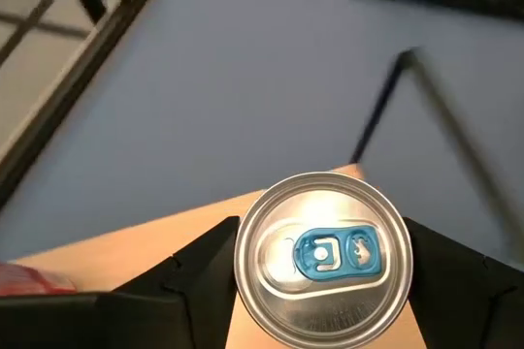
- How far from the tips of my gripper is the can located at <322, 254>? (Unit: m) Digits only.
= 0.008
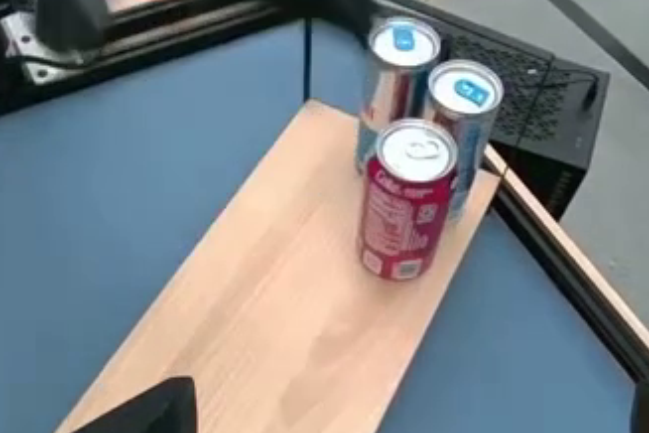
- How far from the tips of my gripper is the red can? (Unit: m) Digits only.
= 0.336
